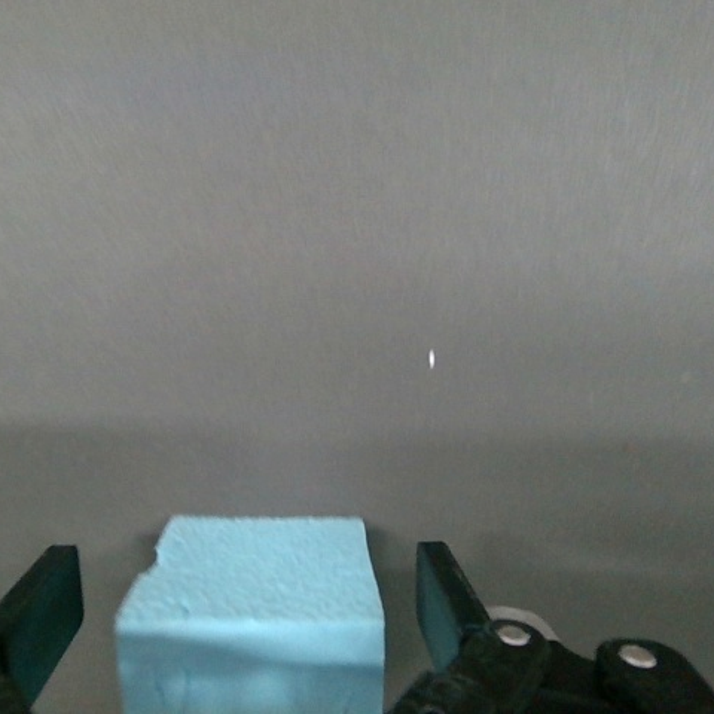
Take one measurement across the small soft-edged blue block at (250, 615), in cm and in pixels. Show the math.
Actual size: about 6.1 cm
Opposite edges: (118, 615), (383, 615)
Apparent size = 383 - 118 = 265 px
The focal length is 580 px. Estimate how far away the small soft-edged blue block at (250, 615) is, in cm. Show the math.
Depth = focal length * actual size / apparent size = 580 * 6.1 / 265 = 13.4 cm
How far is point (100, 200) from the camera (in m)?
0.167
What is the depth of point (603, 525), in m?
0.170
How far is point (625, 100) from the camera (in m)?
0.160
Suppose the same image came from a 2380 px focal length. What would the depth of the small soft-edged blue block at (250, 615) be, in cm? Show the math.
Depth = focal length * actual size / apparent size = 2380 * 6.1 / 265 = 54.8 cm
